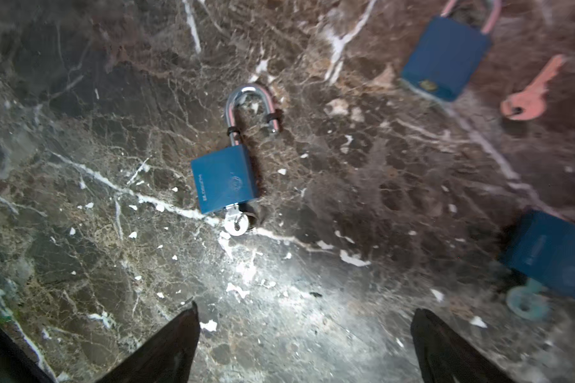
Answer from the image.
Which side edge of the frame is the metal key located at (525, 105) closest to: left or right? right
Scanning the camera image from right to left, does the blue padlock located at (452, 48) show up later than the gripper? no
